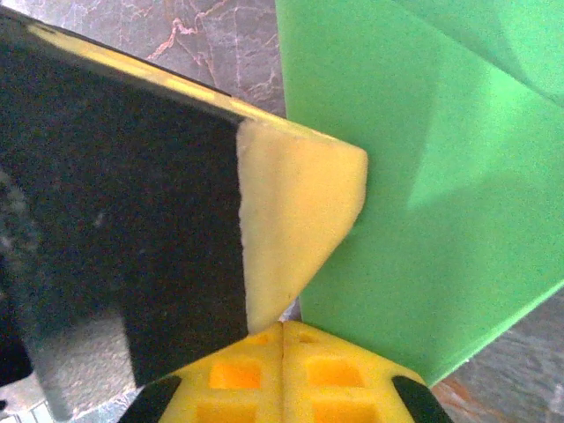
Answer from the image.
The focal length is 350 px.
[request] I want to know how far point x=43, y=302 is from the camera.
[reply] around 4.3 cm
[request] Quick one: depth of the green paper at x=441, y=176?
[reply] around 6.7 cm
